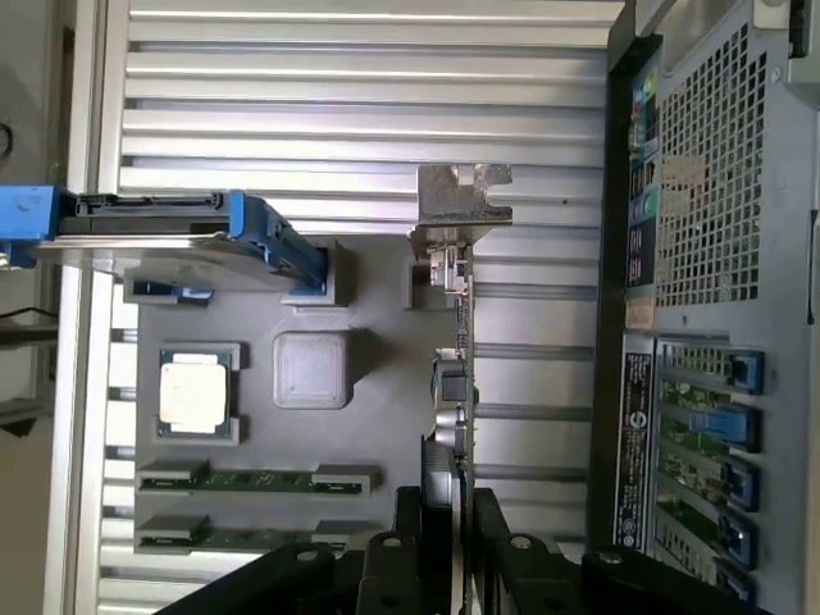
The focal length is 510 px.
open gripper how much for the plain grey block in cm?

2.7 centimeters

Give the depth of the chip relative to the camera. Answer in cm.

30.6 centimeters

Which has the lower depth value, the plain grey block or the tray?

the plain grey block

